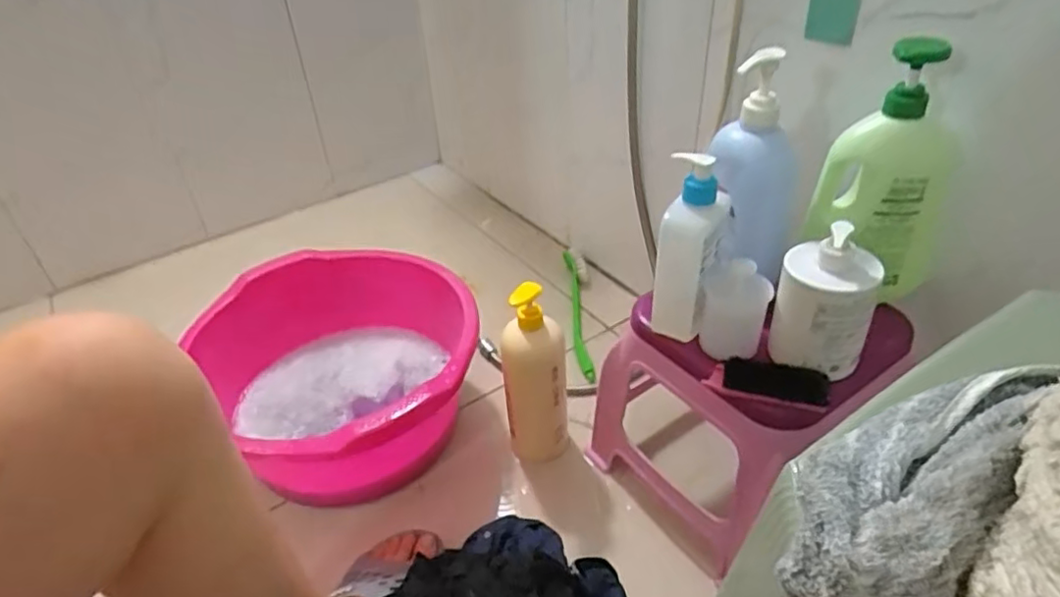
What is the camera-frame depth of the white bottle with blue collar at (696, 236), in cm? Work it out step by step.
Opposite edges: (707, 154), (676, 340)
Actual span parallel to the image plane ≈ 18.8 cm
Span in pixels = sqrt((707 - 676)^2 + (340 - 154)^2) = 189 px
Focal length ≈ 640 px
Depth = focal length * actual span / span in pixels = 640 * 18.8 / 189 = 63.7 cm
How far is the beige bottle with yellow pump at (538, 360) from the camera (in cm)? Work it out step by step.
Opposite edges: (530, 280), (536, 461)
Actual span parallel to the image plane ≈ 23.6 cm
Span in pixels = sqrt((536 - 530)^2 + (461 - 280)^2) = 181 px
Depth = focal length * actual span / span in pixels = 640 * 23.6 / 181 = 83.4 cm
